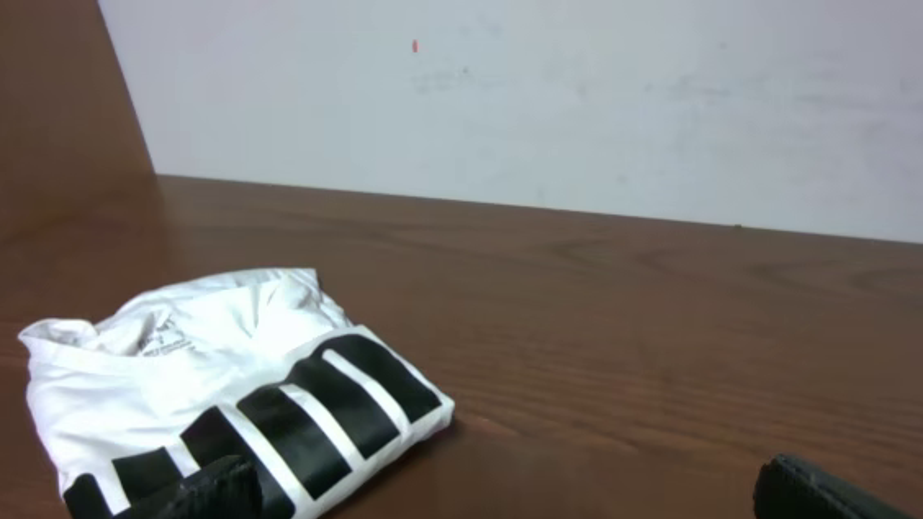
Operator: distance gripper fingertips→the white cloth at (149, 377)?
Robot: approximately 0.296 m
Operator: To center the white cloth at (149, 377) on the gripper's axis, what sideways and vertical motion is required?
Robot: 0.209 m to the left, then 0.105 m down
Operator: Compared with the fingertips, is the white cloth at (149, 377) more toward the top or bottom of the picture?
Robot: top
